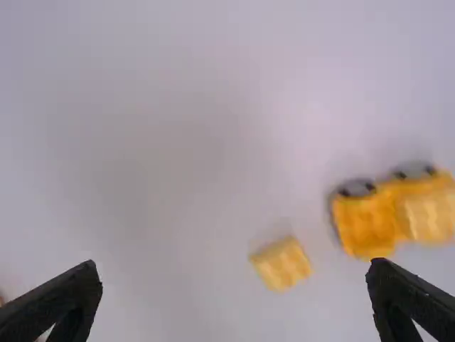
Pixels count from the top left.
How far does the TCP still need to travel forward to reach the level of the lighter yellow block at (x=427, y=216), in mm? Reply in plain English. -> The axial distance from the jaws to the lighter yellow block at (x=427, y=216) is 102 millimetres.
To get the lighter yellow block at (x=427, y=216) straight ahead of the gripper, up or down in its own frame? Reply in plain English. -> For pointing at the lighter yellow block at (x=427, y=216), the required vertical shift in the gripper's own frame is down.
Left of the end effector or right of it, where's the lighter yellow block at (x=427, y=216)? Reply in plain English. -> To grasp the lighter yellow block at (x=427, y=216), the jaws have to slide right.
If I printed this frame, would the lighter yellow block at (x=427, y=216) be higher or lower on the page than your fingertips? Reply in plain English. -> The lighter yellow block at (x=427, y=216) is higher in the frame.
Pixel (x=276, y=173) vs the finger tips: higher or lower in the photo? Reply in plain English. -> In the photo, pixel (x=276, y=173) appears higher than the finger tips.
